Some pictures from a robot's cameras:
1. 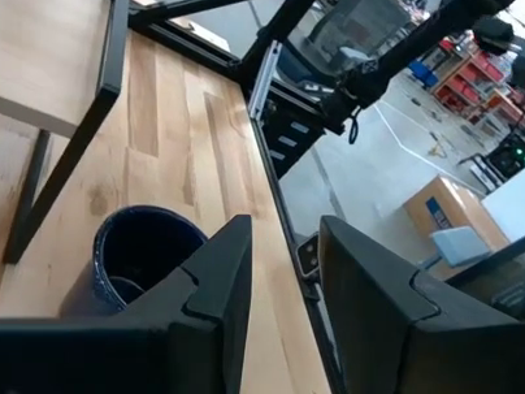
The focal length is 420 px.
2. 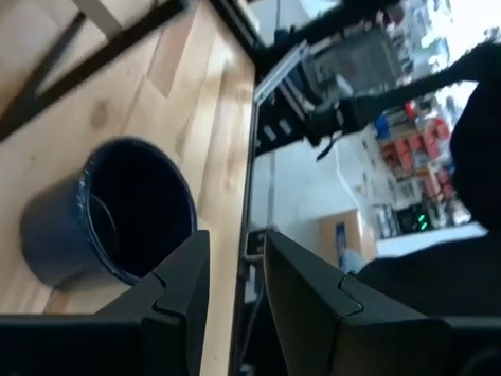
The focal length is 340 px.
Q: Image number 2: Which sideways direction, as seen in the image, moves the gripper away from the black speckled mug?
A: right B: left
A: A
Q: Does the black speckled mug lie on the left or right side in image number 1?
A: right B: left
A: B
